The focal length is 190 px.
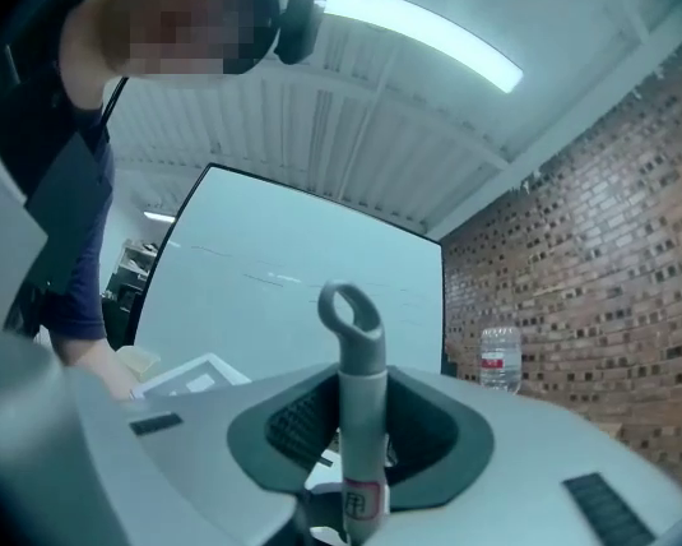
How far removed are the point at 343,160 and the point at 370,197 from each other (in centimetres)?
66.4

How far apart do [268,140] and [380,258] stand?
195.3cm

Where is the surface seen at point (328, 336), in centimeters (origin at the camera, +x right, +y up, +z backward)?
(-4.6, -21.6, -64.7)

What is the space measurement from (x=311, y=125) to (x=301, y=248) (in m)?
1.59

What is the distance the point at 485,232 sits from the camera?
59.09 inches

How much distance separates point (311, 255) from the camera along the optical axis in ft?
2.32

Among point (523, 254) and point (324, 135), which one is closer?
point (523, 254)

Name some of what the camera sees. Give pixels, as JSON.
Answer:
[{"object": "clear water bottle", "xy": [500, 355]}, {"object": "brick wall", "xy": [618, 260]}, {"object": "grey handle", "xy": [360, 383]}]

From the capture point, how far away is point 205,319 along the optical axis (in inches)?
21.12

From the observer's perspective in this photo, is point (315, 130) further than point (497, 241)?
Yes

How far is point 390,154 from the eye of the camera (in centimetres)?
173.8

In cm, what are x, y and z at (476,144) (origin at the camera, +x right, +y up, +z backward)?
(115.0, 111.4, -122.4)

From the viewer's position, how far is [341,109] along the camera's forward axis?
1.37 metres

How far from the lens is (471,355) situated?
4.573ft

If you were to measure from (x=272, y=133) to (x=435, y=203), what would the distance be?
2.12 meters

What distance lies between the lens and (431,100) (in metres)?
1.11

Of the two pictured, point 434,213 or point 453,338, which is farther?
point 434,213

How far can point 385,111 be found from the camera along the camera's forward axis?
51.67 inches
